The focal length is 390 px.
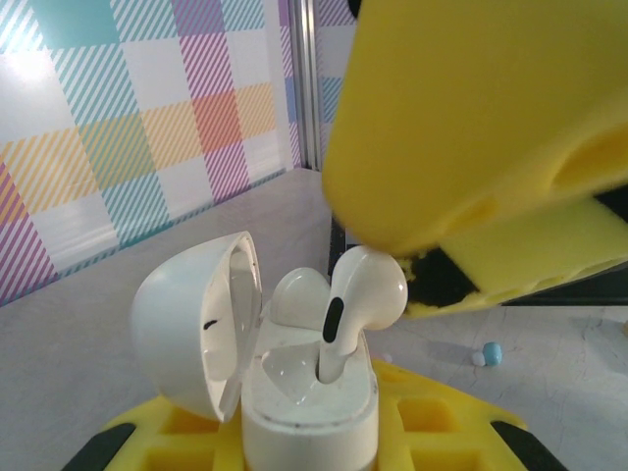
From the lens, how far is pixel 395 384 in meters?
0.071

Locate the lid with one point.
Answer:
(191, 324)

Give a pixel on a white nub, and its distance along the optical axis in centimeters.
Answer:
(478, 359), 32.3 centimeters

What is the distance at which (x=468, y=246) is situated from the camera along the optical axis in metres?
0.094

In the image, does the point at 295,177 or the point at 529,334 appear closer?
the point at 529,334

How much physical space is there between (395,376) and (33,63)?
1.757ft

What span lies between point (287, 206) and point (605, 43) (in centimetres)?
60.0

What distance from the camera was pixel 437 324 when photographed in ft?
1.215

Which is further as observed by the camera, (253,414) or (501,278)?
(501,278)

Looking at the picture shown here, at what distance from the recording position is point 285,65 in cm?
72.7

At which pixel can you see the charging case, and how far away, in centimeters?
(308, 392), 5.4 centimeters

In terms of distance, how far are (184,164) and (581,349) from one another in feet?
1.845

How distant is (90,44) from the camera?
0.471 metres

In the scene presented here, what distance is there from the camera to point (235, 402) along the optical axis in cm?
5.9

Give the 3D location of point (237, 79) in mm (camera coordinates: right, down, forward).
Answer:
(-120, -267, 653)

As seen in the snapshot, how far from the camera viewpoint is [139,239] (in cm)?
58.8

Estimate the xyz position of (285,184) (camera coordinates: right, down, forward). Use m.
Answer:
(-0.043, -0.095, 0.705)

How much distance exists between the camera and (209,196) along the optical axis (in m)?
0.670

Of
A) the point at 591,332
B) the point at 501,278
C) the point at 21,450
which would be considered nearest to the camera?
the point at 501,278

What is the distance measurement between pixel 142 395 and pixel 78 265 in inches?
11.35
